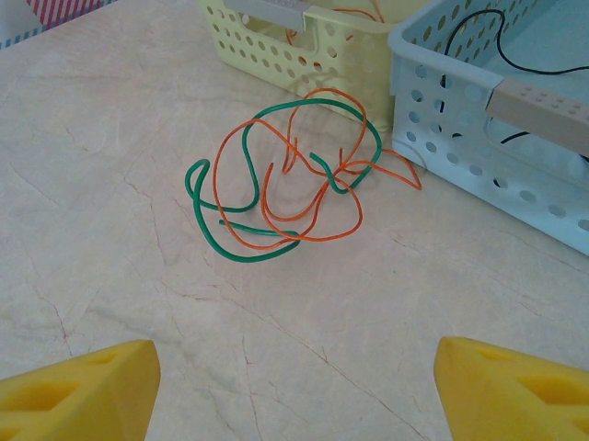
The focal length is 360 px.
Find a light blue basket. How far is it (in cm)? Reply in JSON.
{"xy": [532, 178], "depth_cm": 17.8}
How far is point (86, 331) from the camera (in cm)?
20.4
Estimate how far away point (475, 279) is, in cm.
19.1
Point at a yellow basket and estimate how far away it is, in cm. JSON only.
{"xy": [338, 50], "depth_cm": 22.9}
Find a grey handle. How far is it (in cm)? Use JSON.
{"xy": [548, 115], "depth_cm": 14.1}
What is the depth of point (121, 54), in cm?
39.0
